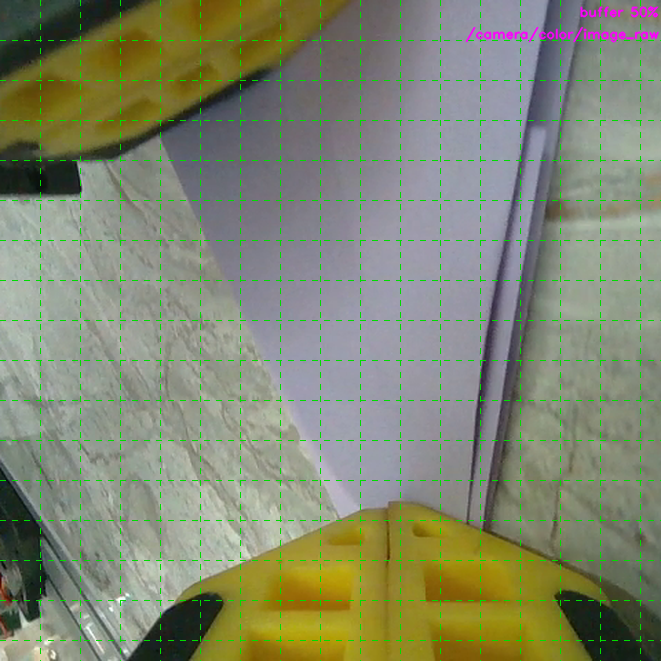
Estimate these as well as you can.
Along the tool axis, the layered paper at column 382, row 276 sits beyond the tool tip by 11 millimetres.
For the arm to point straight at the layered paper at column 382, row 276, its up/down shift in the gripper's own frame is 44 millimetres up.
